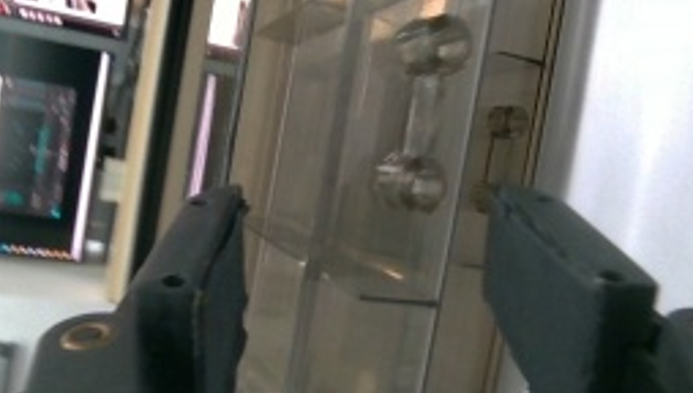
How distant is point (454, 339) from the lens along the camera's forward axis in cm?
20.3

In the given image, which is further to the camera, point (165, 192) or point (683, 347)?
point (165, 192)

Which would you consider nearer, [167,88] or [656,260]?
[656,260]

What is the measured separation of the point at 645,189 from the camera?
6.56 inches

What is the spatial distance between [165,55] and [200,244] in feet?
3.258

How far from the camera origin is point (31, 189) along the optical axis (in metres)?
1.597

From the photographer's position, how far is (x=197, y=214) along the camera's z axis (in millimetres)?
94

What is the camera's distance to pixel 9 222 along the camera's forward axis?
1.599 m

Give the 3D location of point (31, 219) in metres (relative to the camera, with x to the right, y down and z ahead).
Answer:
(-0.891, 0.066, 1.611)

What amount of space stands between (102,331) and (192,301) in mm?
11

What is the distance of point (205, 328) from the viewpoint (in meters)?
0.075

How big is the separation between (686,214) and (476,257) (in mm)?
66

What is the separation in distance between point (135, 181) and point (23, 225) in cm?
70.9

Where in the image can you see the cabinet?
[369,143]

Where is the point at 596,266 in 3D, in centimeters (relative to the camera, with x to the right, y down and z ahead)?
(3.1, 0.9, 7.6)

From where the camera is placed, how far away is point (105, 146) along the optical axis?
1618 mm

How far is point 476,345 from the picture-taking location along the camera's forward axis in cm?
20.6

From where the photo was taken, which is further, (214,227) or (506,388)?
(506,388)
